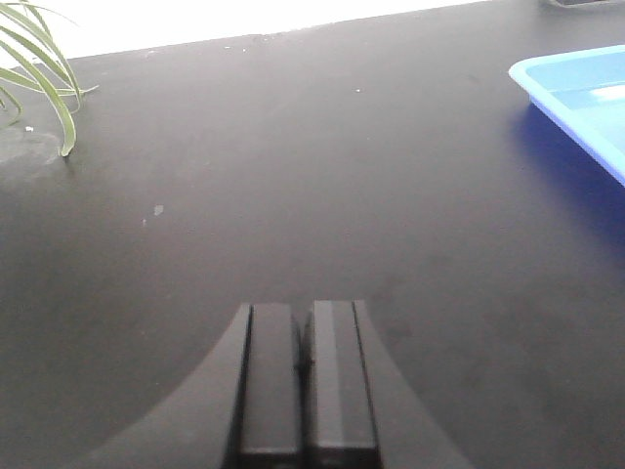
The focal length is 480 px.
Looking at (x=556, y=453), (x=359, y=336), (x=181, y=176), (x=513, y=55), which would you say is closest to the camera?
(x=359, y=336)

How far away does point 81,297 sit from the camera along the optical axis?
32.5cm

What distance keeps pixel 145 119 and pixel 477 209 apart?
387mm

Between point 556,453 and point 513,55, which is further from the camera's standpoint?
point 513,55

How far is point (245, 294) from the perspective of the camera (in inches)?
12.06

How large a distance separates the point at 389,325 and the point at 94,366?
16.9cm

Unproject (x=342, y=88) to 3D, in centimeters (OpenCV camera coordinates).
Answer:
(4.6, -14.4, 55.2)

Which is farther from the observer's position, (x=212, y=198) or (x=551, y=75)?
(x=551, y=75)

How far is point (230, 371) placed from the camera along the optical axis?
0.285ft

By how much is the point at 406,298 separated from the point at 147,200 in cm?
24.1

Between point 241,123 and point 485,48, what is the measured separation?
318 millimetres

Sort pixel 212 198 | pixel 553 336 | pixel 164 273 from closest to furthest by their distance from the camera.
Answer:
pixel 553 336
pixel 164 273
pixel 212 198

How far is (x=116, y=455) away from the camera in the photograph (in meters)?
0.063

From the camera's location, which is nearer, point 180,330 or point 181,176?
point 180,330

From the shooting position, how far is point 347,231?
34.3 centimetres

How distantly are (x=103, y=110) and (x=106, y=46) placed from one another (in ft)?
0.877

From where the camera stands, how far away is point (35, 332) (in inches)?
11.92

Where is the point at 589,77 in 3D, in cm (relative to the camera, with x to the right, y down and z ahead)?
(27.6, -13.1, 46.5)

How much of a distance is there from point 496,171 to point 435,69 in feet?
0.747

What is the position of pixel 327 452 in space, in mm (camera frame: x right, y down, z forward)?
(4, 36, 72)

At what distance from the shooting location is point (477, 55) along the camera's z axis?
1.894 ft

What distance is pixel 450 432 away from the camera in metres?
0.218

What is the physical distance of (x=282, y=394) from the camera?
0.086m
